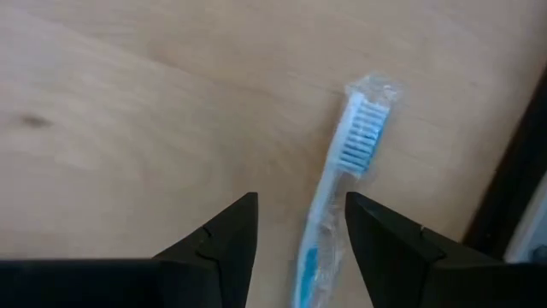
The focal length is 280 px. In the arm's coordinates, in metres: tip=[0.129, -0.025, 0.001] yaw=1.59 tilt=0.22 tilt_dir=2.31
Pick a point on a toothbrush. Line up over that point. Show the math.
Toothbrush: pixel (357, 136)
Going straight down, the gripper lands at: (293, 189)
Gap right in the picture ≈ 0.028 m
Gap up in the picture ≈ 0.023 m
Picture right, in the arm's axes = (cos(yaw), sin(yaw)) = (cos(1.59), sin(1.59)) = (-0.019, 1.000)
Picture up, in the arm's axes = (-sin(yaw), cos(yaw)) = (-1.000, -0.019)
Move = gap right * picture right + gap up * picture up = 0.028 * (-0.019, 1.000) + 0.023 * (-1.000, -0.019) = (-0.024, 0.028) m
Target = tip + move = (0.129, -0.025) + (-0.024, 0.028) = (0.105, 0.003) m
Length of the move = sqrt((-0.024)^2 + 0.028^2) = 0.037 m
Lined up before the move (within 0.02 m)? 0.037 >= 0.02, so no
